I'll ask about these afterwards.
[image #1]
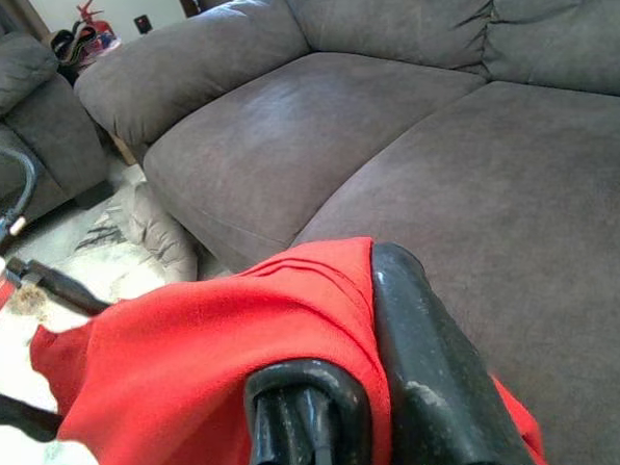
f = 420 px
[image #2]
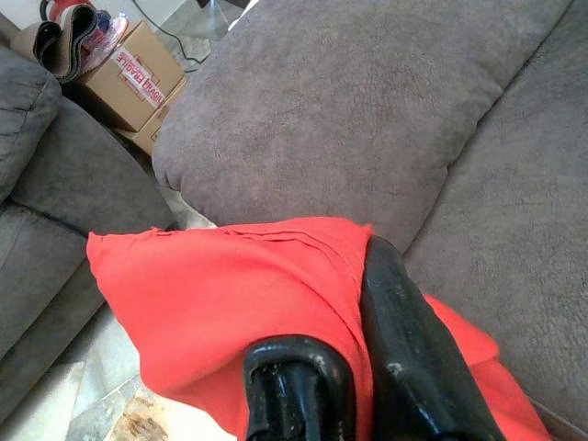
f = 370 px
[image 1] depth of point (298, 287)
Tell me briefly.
Looks like 0.068 m.

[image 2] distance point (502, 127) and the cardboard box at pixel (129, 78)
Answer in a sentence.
It comes to 0.904 m.

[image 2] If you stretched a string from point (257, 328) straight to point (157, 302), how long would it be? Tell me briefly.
Straight line: 0.051 m.

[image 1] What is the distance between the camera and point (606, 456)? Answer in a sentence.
That's 0.301 m.

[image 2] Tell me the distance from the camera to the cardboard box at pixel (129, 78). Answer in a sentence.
The camera is 0.954 m from the cardboard box at pixel (129, 78).

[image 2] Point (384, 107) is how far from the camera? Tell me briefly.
About 0.304 m.

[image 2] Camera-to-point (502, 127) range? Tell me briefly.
0.355 m.

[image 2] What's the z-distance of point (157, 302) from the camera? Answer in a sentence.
Its depth is about 0.103 m.

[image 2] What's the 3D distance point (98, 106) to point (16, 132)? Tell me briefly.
roughly 0.335 m

